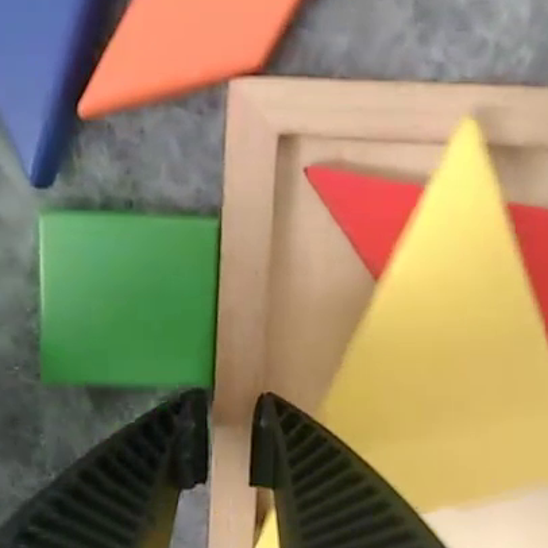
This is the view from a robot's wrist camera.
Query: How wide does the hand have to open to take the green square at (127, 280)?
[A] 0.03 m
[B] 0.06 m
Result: [A] 0.03 m
